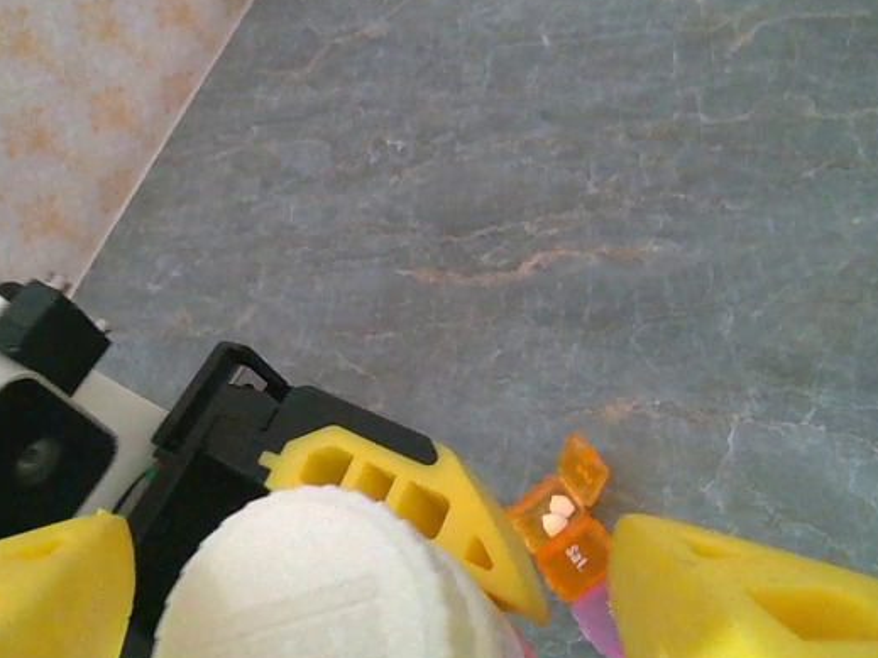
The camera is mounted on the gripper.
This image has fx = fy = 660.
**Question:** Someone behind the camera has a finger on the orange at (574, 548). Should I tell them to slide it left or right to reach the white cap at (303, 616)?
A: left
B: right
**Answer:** A: left

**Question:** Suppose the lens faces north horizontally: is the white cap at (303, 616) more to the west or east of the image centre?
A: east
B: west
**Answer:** B: west

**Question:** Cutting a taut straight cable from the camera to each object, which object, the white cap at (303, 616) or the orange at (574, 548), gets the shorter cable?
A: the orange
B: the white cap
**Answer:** B: the white cap

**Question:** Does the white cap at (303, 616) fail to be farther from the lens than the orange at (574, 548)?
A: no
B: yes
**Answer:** B: yes

